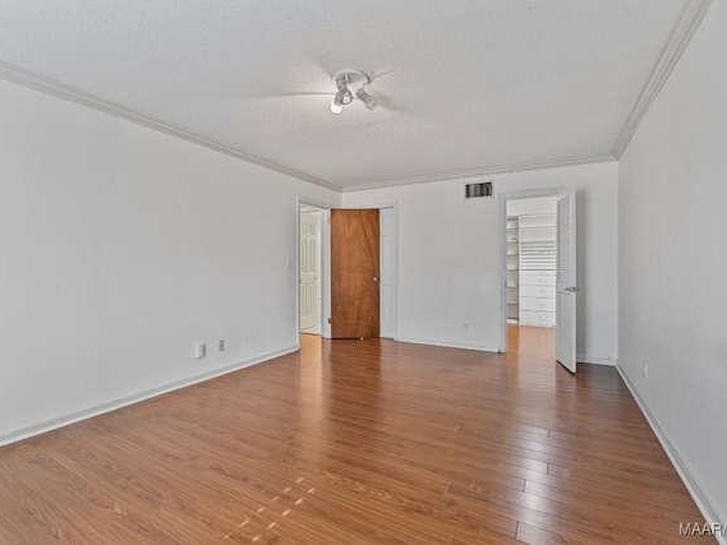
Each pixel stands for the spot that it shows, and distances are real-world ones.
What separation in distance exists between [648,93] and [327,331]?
4710 mm

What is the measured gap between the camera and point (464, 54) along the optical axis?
7.46ft

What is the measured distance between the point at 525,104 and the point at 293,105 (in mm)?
1832

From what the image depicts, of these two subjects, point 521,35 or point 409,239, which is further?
point 409,239

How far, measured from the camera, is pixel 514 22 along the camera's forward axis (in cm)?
198

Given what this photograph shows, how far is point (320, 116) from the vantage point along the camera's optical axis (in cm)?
319

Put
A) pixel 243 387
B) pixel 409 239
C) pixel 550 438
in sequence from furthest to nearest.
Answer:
pixel 409 239 > pixel 243 387 > pixel 550 438

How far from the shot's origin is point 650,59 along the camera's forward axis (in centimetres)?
236

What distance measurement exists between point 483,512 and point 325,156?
3690mm

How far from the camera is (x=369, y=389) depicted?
3.49 metres

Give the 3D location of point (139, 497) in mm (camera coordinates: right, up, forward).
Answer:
(-1123, -1127, 1854)

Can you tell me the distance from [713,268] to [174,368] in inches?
152

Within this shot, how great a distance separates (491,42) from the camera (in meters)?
2.16

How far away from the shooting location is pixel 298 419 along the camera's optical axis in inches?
111

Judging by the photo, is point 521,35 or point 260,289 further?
point 260,289

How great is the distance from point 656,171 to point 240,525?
131 inches

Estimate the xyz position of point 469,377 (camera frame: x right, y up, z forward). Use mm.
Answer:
(1082, -1074, 3894)

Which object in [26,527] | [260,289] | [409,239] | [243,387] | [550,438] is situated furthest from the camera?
[409,239]

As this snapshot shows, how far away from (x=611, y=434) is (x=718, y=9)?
2425 millimetres

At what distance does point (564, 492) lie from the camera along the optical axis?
1.94 m

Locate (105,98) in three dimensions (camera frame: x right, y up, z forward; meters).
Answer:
(-1.95, 1.31, 2.79)

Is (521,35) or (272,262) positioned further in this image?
(272,262)

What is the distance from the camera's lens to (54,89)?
8.38 ft
